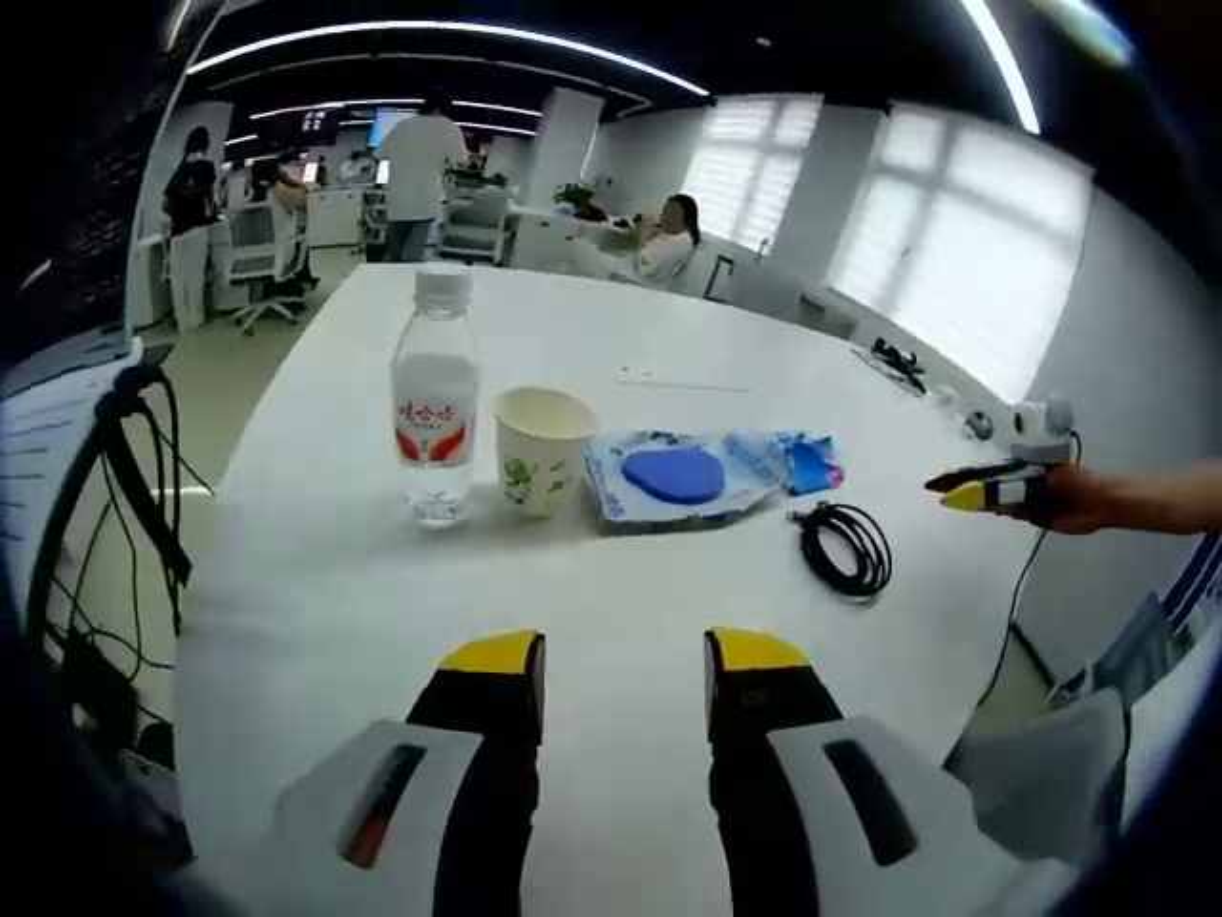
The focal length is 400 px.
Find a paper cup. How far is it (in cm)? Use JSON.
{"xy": [548, 440], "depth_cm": 25.6}
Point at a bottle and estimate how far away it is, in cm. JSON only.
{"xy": [434, 371], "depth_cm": 20.0}
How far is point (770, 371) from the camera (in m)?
0.788
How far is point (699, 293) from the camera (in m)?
3.526
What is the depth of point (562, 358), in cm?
55.4
